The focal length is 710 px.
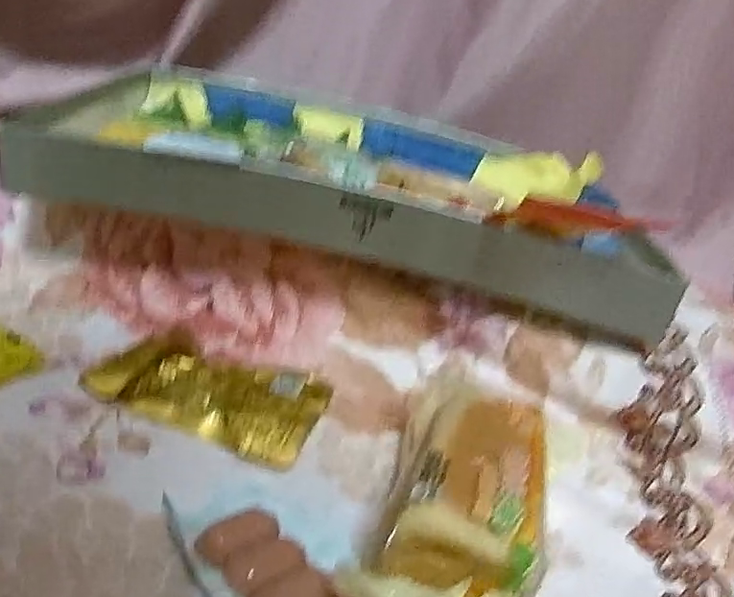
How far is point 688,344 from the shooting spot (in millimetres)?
381

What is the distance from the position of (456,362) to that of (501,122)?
1.162ft

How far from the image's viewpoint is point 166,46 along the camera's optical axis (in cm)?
56.7

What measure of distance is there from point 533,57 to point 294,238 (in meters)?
0.40

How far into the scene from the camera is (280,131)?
0.54 metres

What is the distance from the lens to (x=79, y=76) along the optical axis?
1.763 ft

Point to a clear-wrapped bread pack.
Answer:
(472, 517)

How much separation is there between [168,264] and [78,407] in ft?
0.37

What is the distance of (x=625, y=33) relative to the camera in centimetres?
60.9

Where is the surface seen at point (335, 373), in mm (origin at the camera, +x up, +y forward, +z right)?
(-38, 353, -16)

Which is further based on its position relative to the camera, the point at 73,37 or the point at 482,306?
the point at 73,37

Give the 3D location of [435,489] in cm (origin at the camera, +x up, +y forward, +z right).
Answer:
(-5.9, 21.7, 2.2)

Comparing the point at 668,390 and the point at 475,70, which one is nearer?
the point at 668,390

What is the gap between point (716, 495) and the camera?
33.6 centimetres

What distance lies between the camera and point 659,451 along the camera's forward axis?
0.35 meters

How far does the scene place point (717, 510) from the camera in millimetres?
327

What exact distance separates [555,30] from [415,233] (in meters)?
0.39

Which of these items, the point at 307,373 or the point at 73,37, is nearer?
the point at 307,373
